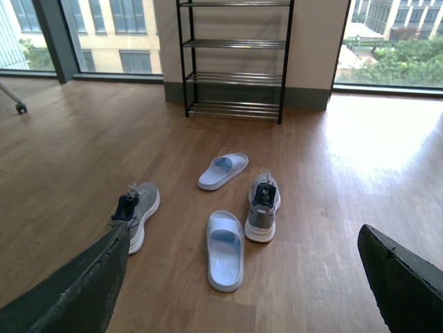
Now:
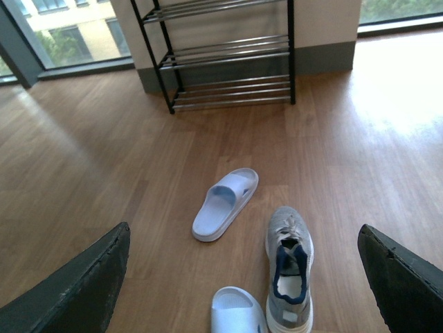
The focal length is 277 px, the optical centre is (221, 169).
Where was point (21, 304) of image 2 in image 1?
on the gripper
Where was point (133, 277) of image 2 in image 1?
hidden
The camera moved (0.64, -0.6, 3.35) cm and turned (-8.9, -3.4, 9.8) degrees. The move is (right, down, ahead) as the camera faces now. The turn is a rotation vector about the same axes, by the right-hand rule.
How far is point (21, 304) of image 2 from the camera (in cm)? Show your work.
In image 1: it moves with the camera, so can't triangulate
Estimated depth ≈ 6.1 cm
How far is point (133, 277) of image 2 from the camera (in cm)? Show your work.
In image 1: hidden, so can't triangulate
Estimated depth ≈ 63.8 cm
